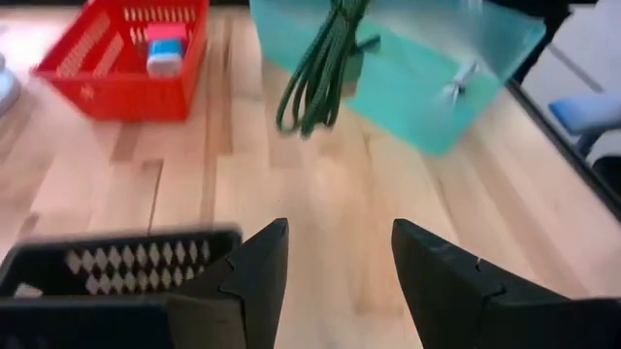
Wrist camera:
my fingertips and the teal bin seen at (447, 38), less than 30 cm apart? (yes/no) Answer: No
